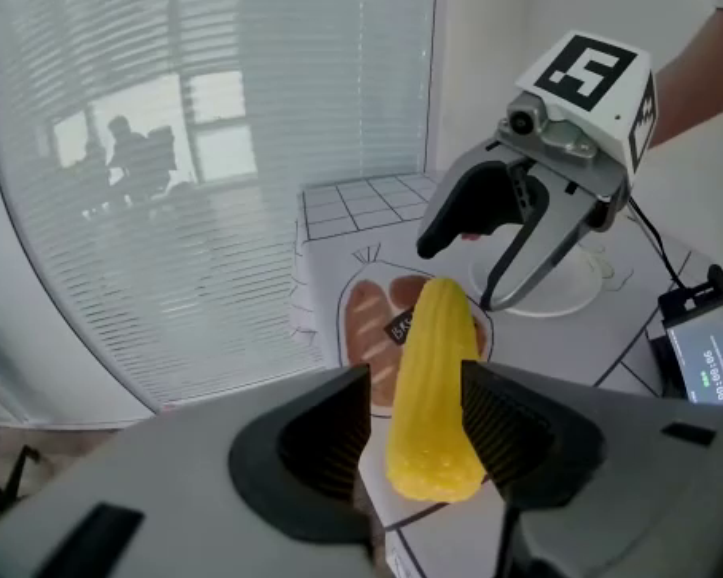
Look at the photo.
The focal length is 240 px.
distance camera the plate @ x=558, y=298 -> It's 187 mm away.
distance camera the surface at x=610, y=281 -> It's 196 mm away.
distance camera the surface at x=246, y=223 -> It's 503 mm away.
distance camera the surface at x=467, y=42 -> It's 328 mm away.
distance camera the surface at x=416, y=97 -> It's 409 mm away.
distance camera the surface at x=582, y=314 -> It's 175 mm away.
